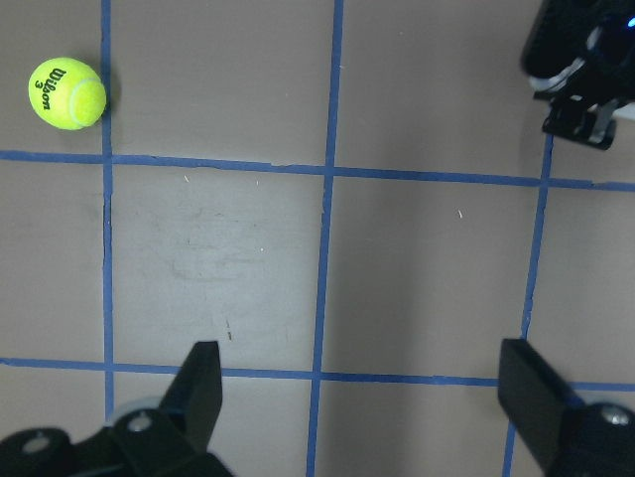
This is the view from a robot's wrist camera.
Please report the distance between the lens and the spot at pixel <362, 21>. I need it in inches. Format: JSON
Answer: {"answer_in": 18.9}
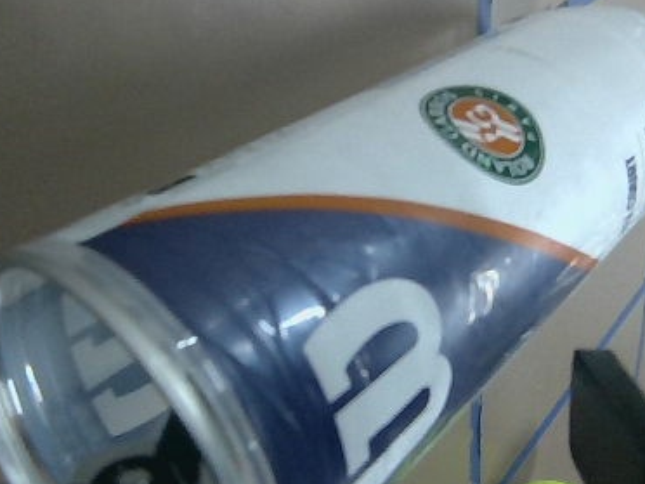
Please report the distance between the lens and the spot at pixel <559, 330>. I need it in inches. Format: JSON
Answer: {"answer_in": 16.8}
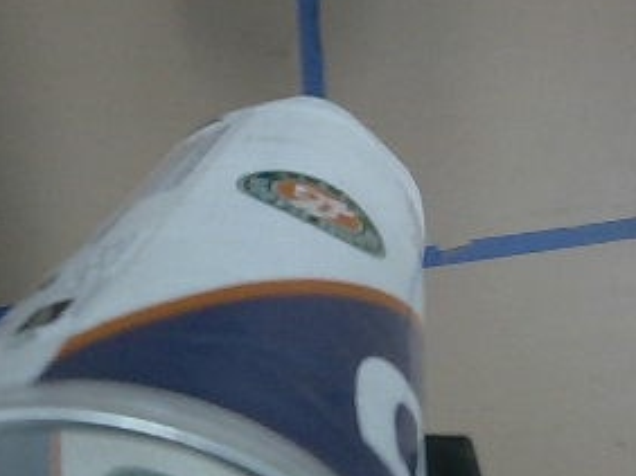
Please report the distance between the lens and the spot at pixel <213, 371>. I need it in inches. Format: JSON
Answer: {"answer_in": 5.2}
